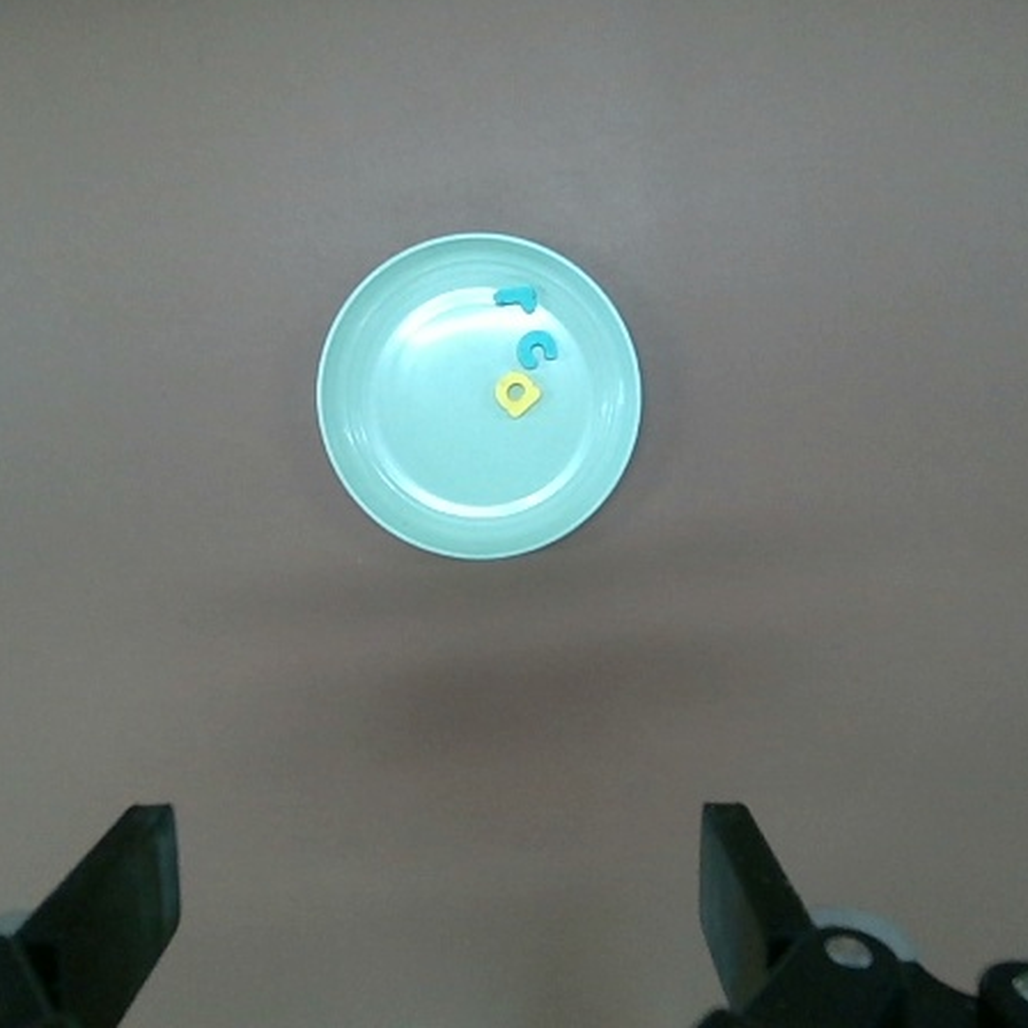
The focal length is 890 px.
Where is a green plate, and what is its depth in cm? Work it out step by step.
Position in the image: (388, 444)
Opposite edges: (317, 396), (641, 396)
Size in the image = 641 − 317 = 324 px
Actual size ≈ 19.8 cm
Depth = focal length × actual size ÷ size in the image = 890 × 19.8 ÷ 324 = 54.4 cm
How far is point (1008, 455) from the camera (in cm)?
55.8
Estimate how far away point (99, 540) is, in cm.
58.7
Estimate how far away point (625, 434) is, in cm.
54.6
